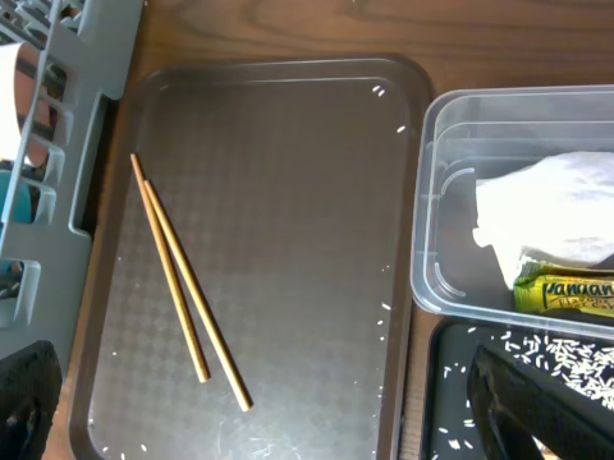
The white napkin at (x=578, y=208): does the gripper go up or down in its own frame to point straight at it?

down

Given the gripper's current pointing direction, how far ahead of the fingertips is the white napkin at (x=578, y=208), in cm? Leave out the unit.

18.4

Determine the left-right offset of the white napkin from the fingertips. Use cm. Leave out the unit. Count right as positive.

21.2

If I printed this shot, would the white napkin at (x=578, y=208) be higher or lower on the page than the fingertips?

higher

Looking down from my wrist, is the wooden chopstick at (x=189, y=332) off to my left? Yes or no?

yes

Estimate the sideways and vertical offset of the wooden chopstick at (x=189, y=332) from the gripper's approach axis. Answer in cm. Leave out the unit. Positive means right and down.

-6.4, 17.4

